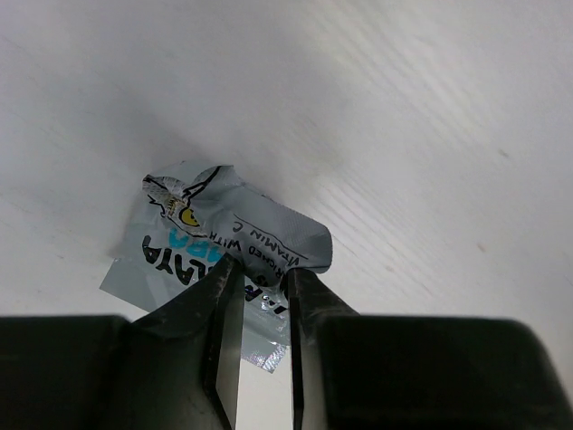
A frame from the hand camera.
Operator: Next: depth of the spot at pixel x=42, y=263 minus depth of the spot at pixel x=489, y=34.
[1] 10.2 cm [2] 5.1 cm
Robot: 2
